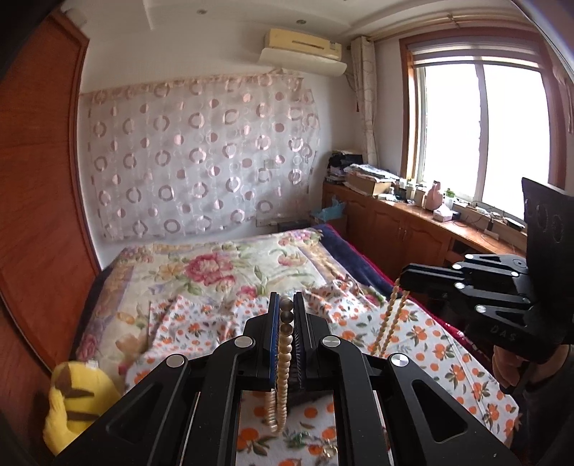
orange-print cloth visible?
Yep.
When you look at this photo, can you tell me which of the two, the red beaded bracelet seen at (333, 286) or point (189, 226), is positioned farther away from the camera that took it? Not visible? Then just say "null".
null
